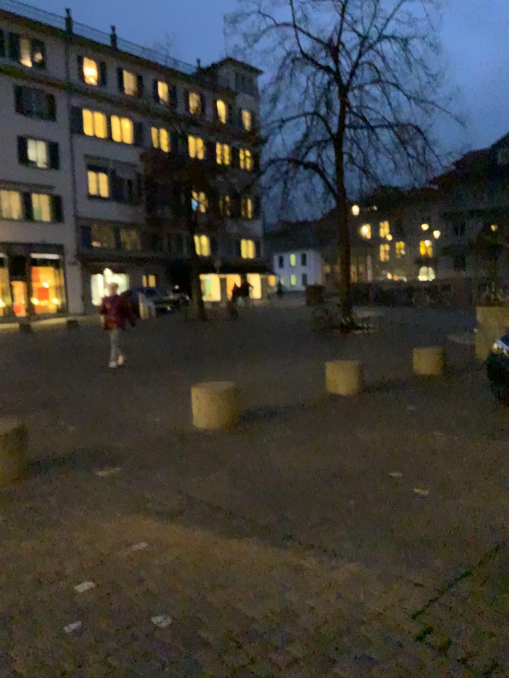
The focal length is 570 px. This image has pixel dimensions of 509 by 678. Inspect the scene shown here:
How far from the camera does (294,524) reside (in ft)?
11.2

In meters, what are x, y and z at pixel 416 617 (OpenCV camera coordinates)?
(0.68, 1.20, 2.39)

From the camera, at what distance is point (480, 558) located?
9.49 ft

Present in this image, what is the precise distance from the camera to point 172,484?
4156 mm

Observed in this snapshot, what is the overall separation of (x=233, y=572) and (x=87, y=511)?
128 cm

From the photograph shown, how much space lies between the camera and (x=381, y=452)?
4891 mm

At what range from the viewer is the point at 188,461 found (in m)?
4.73

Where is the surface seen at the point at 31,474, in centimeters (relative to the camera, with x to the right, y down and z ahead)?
(-170, 110, 438)

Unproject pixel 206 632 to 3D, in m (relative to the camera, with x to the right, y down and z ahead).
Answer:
(-0.19, 1.20, 2.27)

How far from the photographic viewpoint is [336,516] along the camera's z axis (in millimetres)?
3525

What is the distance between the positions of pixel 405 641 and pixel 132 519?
6.03 ft

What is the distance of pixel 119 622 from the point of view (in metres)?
2.36

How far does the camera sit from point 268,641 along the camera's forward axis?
2221mm

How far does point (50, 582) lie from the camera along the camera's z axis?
8.94ft
